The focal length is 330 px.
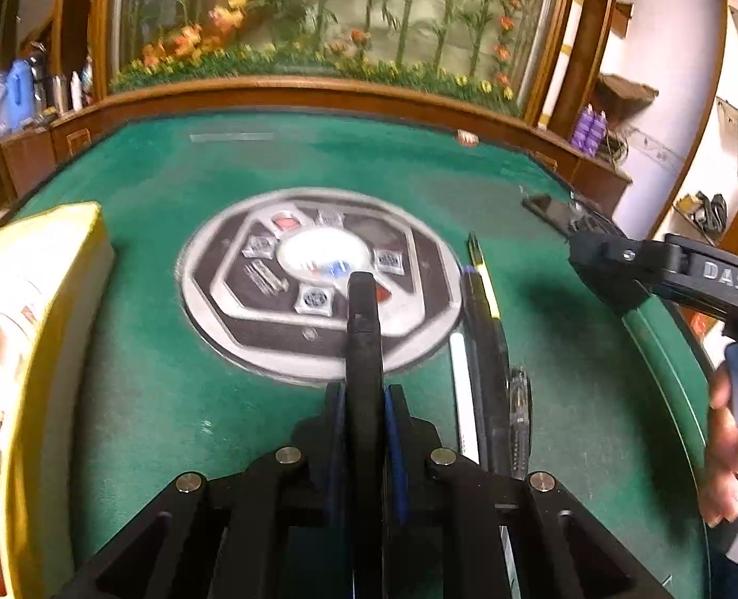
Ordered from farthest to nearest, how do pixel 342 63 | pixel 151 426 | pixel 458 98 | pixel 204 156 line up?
pixel 458 98 > pixel 342 63 > pixel 204 156 > pixel 151 426

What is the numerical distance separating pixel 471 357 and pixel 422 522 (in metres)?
0.115

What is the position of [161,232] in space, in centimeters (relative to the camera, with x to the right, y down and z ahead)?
(-15.8, -5.3, 20.9)

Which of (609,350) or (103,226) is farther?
(609,350)

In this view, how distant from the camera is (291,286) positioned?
0.622ft

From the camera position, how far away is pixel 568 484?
123mm

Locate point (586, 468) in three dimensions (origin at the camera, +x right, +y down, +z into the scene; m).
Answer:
(0.120, 0.091, 0.131)

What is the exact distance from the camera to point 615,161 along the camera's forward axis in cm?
109.4

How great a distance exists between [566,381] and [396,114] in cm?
115.2

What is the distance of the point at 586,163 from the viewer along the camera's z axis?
1052 mm

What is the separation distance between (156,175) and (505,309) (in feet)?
1.168

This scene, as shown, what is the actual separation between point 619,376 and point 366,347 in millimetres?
197

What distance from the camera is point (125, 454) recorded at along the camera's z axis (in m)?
0.100

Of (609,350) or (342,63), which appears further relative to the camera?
(342,63)

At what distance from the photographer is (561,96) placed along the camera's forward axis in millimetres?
1086

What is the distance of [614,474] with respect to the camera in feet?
0.418

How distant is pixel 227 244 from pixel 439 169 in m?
0.283

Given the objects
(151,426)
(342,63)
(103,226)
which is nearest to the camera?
(151,426)

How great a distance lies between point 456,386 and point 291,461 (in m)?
0.106

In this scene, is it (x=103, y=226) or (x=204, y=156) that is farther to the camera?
(x=204, y=156)

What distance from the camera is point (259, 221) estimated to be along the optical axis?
23.4 cm

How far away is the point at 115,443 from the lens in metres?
0.102

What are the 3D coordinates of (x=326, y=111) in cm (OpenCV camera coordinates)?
(-7.3, -33.1, 50.1)
